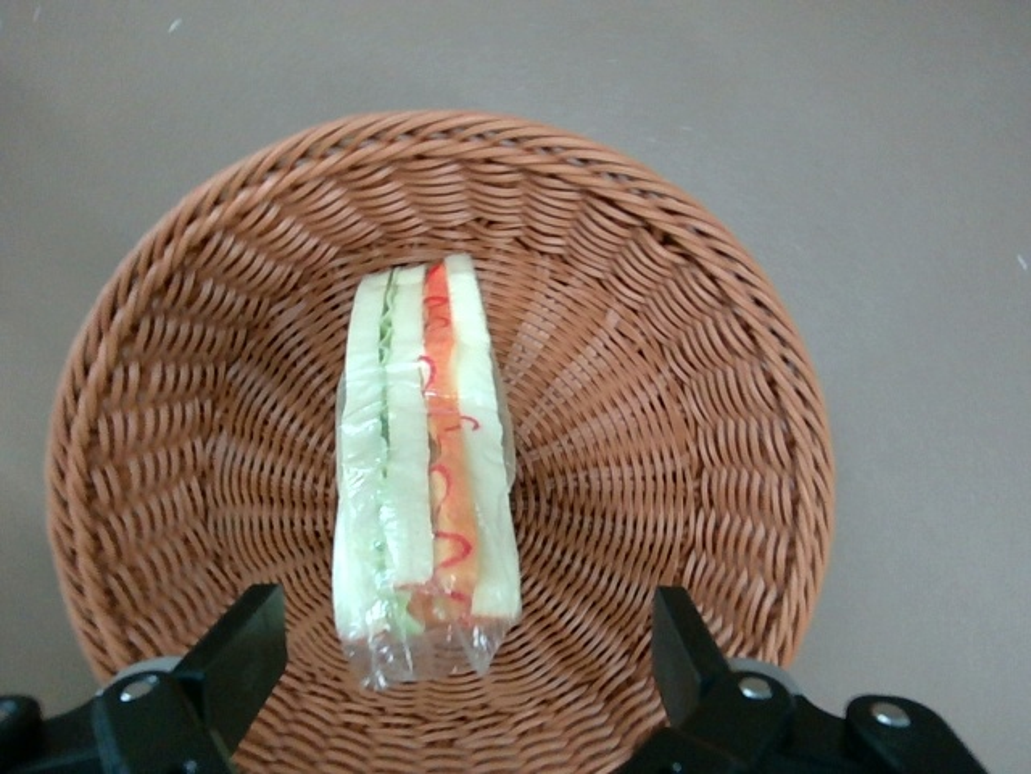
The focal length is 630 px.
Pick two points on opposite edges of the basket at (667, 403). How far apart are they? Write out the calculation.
True size: about 28.6 cm
Opposite edges: (50, 441), (828, 441)
Size in pixels = 828 - 50 = 778 px
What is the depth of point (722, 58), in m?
0.266
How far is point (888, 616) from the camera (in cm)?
29.9
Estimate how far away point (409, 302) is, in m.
0.224
